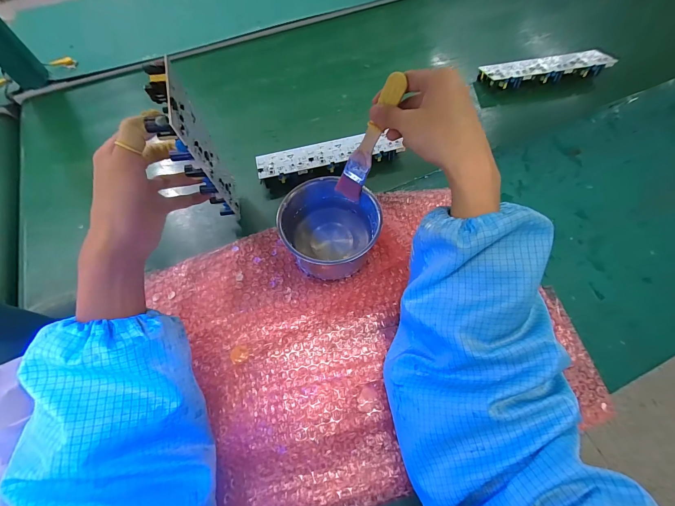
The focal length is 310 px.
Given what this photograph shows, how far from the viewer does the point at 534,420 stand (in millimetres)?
244

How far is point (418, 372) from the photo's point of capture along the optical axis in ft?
0.98

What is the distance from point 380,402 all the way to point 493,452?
0.12 meters

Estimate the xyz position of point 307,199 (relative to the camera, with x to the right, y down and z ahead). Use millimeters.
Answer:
(-39, -71, 403)

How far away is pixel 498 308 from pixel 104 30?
3.389 ft

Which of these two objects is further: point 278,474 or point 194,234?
point 194,234

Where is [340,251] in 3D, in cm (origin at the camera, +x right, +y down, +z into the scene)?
(0.5, -0.2, 40.7)

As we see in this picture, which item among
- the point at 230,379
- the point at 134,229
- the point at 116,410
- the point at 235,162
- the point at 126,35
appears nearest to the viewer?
the point at 116,410

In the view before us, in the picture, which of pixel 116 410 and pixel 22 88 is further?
pixel 22 88

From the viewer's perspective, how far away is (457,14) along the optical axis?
75.4 centimetres

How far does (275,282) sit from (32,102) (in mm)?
646

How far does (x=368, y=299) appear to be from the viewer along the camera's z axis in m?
0.38

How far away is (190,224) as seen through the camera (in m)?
0.45

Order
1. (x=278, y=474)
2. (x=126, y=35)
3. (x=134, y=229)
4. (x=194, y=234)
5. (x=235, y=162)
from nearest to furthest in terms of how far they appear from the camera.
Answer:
1. (x=134, y=229)
2. (x=278, y=474)
3. (x=194, y=234)
4. (x=235, y=162)
5. (x=126, y=35)

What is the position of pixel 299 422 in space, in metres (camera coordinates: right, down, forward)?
(-0.041, 0.181, 0.326)

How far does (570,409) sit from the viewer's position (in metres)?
0.24

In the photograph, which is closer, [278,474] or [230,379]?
[278,474]

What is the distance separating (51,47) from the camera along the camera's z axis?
25.59 inches

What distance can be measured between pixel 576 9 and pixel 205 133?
924mm

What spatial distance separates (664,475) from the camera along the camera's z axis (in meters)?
1.00

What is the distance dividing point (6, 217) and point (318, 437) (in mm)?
584

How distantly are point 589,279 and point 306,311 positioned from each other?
0.37m

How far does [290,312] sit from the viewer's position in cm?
37.0
